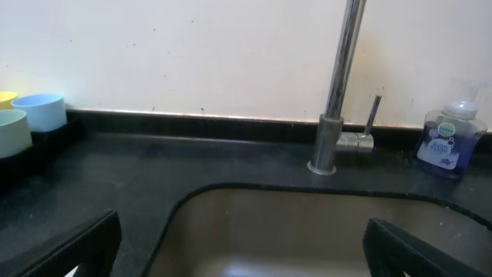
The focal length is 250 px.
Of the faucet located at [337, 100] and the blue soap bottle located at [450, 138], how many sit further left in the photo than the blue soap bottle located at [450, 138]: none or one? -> one
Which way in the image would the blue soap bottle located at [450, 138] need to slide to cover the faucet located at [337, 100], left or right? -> left
